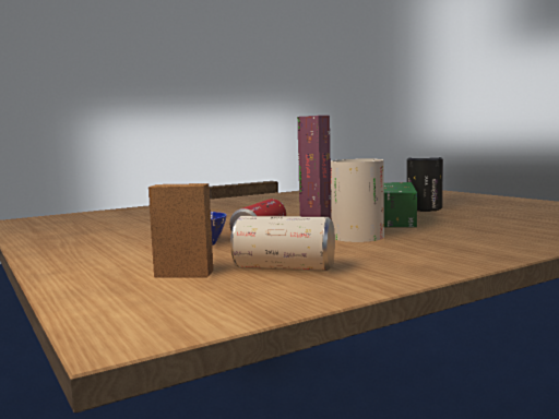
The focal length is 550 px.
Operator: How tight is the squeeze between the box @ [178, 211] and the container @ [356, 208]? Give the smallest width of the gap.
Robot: 245 millimeters
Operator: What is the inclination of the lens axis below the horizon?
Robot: 8°
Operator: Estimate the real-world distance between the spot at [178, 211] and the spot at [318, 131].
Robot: 332 millimeters
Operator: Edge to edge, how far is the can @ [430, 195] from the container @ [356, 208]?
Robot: 252 millimeters
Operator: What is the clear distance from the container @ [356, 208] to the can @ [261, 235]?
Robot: 139 millimeters
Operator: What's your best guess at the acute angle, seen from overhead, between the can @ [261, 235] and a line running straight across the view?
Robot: 15°
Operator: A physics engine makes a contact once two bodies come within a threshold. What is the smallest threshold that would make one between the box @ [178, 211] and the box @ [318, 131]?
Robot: 279 millimeters
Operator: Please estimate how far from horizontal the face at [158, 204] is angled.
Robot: 90°
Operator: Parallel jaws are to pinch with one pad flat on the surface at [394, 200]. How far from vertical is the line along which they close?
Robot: 90°
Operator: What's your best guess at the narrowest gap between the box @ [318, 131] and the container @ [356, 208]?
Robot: 25 millimeters
